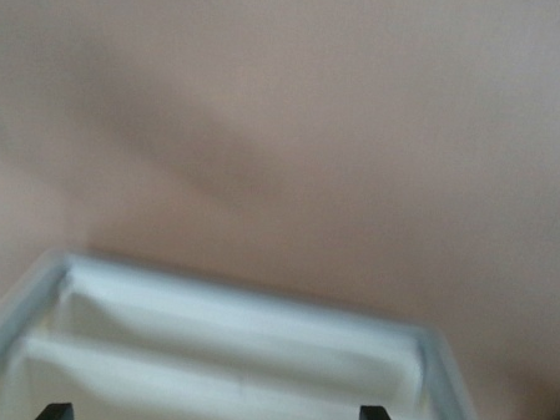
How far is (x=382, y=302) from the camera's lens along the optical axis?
1.146ft

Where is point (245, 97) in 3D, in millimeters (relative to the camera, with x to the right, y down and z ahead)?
(-21, -67, 295)

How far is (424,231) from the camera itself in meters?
0.324

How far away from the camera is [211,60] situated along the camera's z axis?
287 millimetres

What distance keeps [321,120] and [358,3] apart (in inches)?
2.57

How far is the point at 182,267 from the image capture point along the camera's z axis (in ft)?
1.146

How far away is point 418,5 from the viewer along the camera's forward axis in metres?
0.269

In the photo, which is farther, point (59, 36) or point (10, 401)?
point (59, 36)

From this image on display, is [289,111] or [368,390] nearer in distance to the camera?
[289,111]

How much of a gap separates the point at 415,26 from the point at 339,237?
0.440 ft

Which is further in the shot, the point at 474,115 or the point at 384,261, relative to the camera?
the point at 384,261

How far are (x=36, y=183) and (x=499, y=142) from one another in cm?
30.1

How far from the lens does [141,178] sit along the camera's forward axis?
1.056 feet

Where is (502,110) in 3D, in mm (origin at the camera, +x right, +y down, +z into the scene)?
(126, -56, 288)

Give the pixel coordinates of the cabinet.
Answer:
(218, 357)

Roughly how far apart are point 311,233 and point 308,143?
0.205 feet

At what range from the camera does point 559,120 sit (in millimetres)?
288

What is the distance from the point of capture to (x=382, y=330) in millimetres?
339
